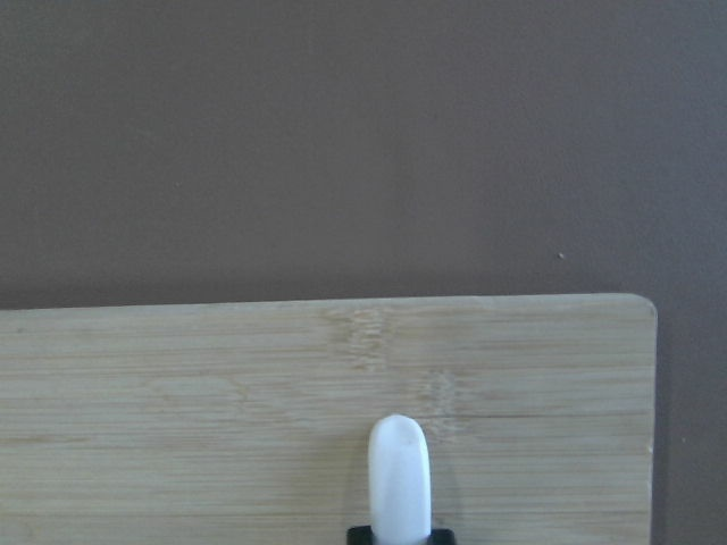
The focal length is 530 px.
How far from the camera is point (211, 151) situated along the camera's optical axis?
16.9cm

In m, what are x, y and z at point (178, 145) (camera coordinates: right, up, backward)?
(-0.059, 0.042, -0.170)

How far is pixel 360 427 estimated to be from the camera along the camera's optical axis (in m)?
0.159

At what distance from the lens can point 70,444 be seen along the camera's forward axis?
16.3 centimetres

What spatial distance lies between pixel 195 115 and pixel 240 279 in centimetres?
5.4

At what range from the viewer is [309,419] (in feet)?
0.523

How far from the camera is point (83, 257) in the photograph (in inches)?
6.86

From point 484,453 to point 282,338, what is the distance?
70mm

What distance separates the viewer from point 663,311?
0.169 meters

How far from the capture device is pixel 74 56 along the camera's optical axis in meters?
0.168

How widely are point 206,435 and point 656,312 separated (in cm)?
13.9

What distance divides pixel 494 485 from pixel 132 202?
145 mm

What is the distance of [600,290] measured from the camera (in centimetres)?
16.9

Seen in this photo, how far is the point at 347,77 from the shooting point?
0.543ft

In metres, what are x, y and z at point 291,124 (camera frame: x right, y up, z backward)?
(-0.023, 0.048, -0.168)

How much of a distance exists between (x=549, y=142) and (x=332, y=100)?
0.069 metres

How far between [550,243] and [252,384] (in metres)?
0.103

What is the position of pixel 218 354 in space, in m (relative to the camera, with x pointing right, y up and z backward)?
(-0.044, -0.024, -0.159)
